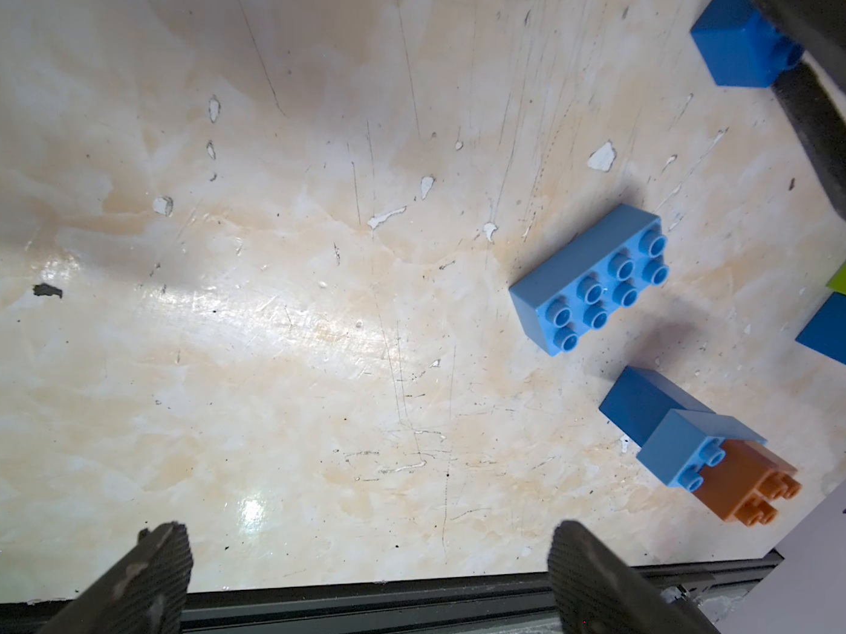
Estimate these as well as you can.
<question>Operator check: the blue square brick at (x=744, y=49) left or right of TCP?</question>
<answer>Right</answer>
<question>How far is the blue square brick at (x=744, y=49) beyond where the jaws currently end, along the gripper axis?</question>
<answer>0.109 m</answer>
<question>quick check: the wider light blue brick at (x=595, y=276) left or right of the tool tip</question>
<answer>Right</answer>
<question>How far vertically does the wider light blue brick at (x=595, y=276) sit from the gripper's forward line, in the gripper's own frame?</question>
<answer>Up 0.026 m</answer>
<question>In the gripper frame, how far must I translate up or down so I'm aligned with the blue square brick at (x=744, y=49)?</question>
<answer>Up 0.103 m</answer>
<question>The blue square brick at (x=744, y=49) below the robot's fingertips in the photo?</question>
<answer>No</answer>
